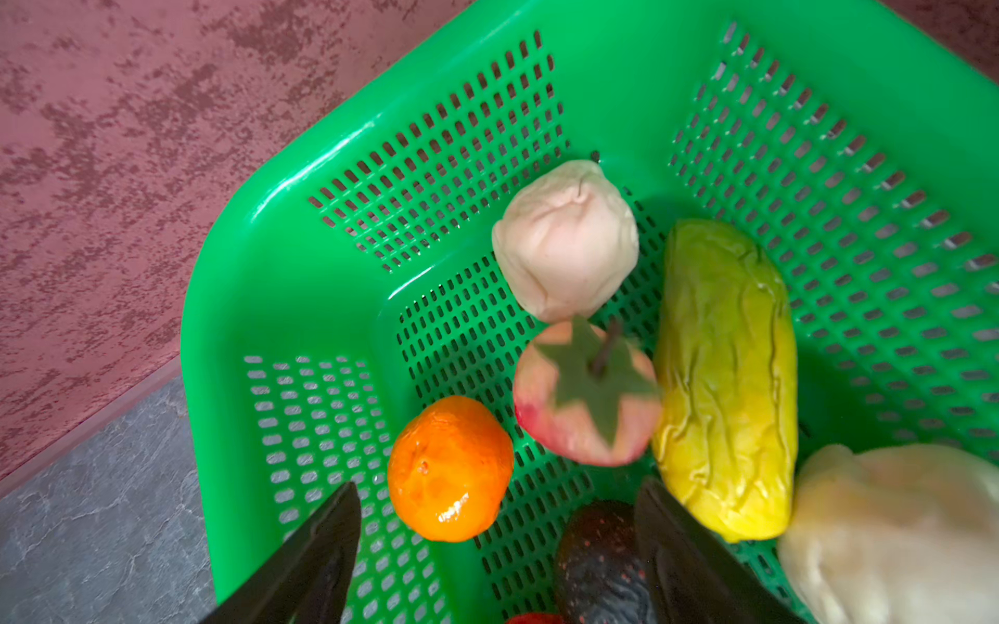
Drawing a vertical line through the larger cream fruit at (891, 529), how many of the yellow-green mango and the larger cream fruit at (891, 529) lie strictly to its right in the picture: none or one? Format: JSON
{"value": "none"}
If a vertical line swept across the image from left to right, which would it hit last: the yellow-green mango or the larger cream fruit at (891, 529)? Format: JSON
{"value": "the larger cream fruit"}
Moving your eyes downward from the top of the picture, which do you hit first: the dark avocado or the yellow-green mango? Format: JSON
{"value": "the yellow-green mango"}
